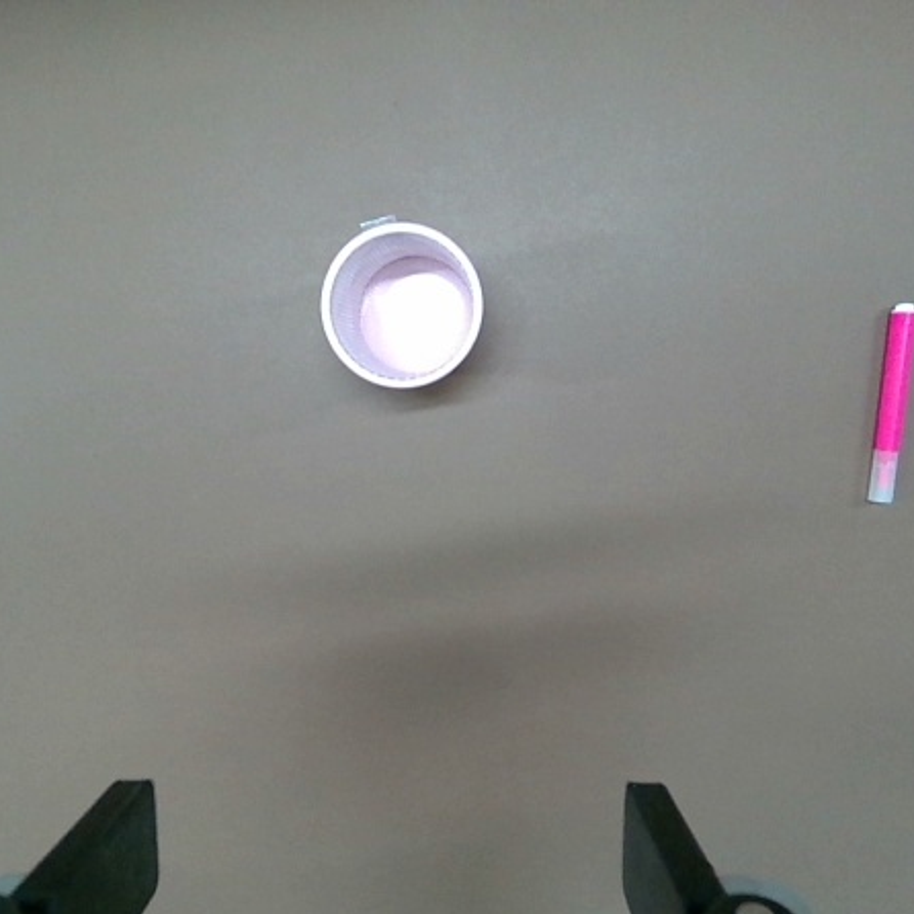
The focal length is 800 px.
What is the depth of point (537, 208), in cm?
51.0
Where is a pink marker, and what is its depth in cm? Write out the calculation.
Location: (892, 406)
Edges: (880, 502), (904, 304)
Size in the image = √((904 - 880)² + (502 - 304)²) = 199 px
Physical size ≈ 13.0 cm
Distance from the camera = focal length × physical size / size in the image = 800 × 13.0 / 199 = 52.3 cm
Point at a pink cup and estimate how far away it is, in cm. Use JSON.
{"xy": [400, 304], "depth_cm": 50.2}
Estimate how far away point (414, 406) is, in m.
0.54
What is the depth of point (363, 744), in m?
0.59
